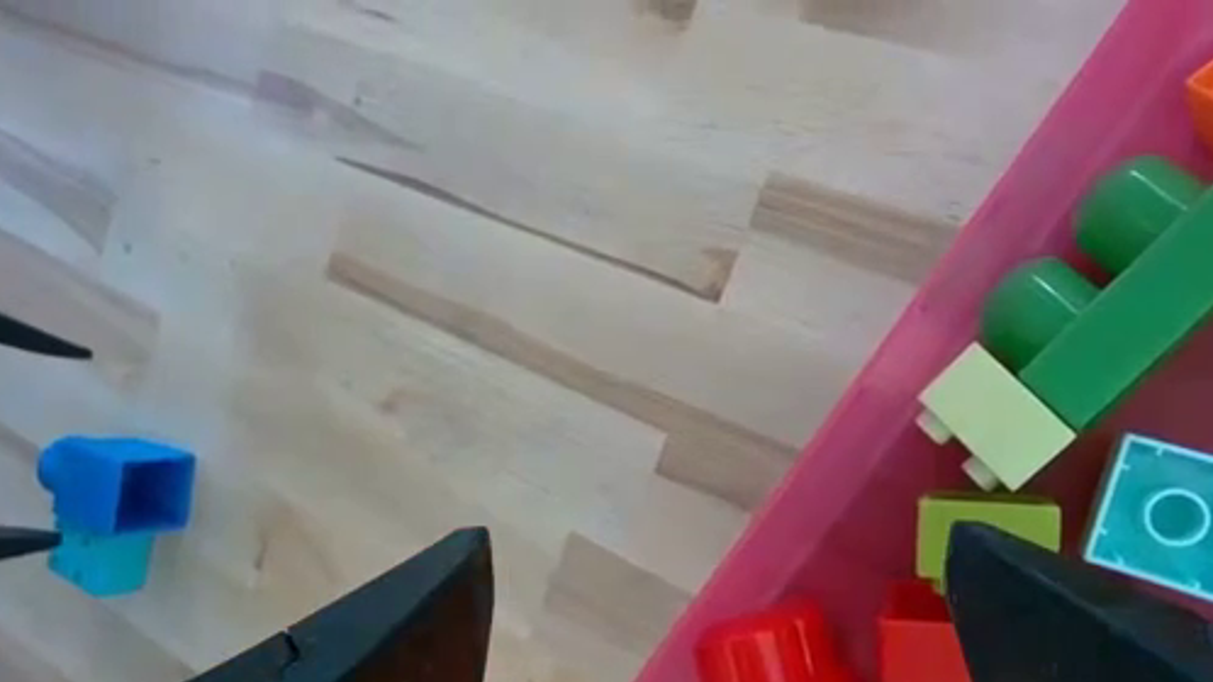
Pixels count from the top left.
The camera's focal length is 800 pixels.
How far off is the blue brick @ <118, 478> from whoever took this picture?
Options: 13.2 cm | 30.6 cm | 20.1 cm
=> 30.6 cm
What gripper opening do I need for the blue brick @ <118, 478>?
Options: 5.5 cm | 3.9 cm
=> 3.9 cm
